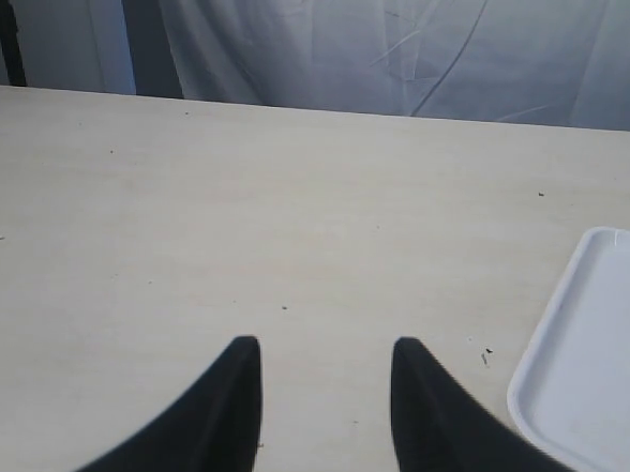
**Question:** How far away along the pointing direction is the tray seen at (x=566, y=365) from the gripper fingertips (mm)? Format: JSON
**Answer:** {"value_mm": 172}

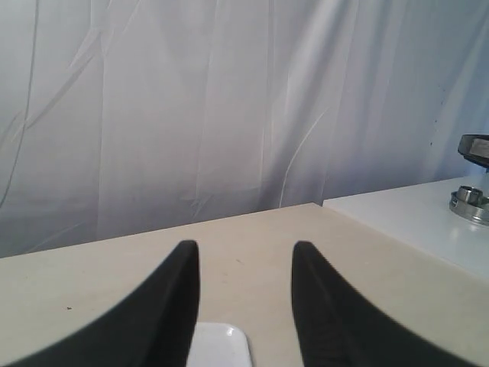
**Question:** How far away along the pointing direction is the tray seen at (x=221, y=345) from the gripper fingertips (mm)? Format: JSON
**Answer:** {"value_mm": 231}

